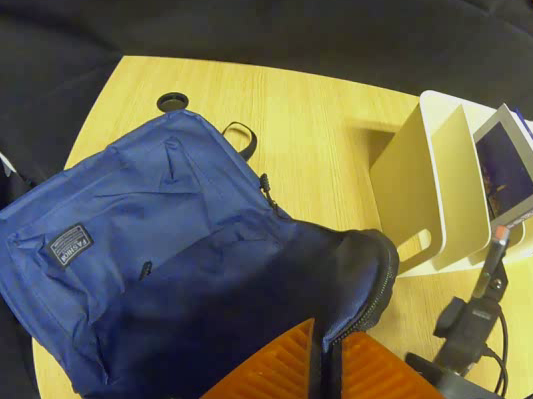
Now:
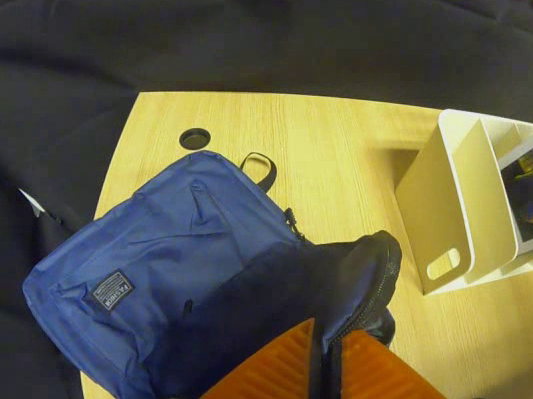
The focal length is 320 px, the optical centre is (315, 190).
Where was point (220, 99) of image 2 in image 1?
[202, 68]
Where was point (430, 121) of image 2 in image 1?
[410, 105]
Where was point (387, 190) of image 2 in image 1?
[362, 168]
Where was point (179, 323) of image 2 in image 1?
[135, 286]
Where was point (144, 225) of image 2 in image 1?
[112, 179]
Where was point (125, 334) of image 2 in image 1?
[77, 293]
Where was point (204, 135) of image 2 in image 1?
[182, 100]
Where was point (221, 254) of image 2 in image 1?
[188, 215]
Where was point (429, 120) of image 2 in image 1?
[409, 104]
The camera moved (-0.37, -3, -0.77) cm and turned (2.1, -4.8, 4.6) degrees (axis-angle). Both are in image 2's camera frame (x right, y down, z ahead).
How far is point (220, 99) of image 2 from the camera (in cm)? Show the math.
Same point in image 1: (202, 68)
Lens distortion: too large to triangulate
Estimated depth ≈ 61.5 cm
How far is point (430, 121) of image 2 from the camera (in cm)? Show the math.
Same point in image 1: (410, 105)
Lens distortion: too large to triangulate
Estimated depth ≈ 72.3 cm
